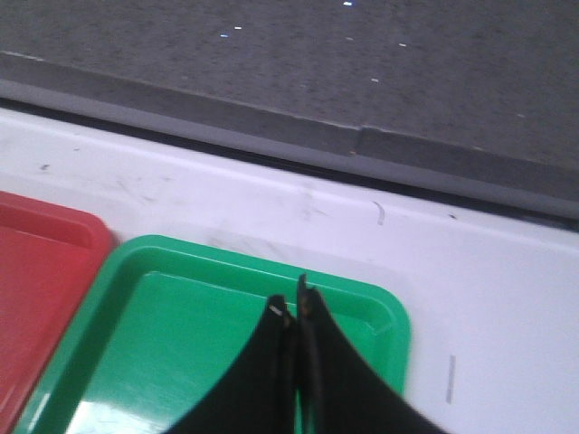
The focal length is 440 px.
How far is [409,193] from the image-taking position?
0.46 m

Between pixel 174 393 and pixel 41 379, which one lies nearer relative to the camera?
pixel 41 379

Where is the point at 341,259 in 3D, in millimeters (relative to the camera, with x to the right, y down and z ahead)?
(51, 49, 413)

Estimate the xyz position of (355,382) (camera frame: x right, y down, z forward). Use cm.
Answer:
(1.1, 2.9, 7.4)

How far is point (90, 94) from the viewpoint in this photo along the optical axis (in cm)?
44.1

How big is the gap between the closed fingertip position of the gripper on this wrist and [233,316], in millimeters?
277

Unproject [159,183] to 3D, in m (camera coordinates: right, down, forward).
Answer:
(-0.130, -0.023, 0.456)

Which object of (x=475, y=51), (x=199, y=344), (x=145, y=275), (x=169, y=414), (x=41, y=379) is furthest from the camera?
(x=475, y=51)

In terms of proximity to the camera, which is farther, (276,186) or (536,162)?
(276,186)

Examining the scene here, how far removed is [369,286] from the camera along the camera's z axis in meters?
0.37

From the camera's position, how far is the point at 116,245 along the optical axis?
1.375 feet

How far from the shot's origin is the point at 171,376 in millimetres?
356

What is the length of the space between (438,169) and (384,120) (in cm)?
6.7

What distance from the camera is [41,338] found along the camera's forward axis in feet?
1.10

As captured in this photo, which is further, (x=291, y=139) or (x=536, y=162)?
(x=291, y=139)

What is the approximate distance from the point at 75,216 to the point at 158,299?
0.10 meters

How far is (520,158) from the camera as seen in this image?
36.1cm

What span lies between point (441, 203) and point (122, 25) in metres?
0.36

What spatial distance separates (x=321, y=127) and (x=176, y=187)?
16.5cm

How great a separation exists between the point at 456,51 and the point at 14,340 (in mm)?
465

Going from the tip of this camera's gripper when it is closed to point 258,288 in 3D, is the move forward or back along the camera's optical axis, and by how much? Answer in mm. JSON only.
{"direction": "forward", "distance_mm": 269}

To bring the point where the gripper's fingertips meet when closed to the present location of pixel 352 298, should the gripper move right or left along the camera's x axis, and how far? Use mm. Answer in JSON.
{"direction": "right", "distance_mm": 51}

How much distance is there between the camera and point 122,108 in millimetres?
456

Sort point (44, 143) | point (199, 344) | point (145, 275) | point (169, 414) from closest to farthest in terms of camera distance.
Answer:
point (169, 414) → point (199, 344) → point (145, 275) → point (44, 143)

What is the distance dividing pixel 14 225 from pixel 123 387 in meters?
0.19

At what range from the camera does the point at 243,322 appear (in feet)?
1.25

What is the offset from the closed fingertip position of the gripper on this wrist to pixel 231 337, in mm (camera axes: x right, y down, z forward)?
(-49, 78, 256)
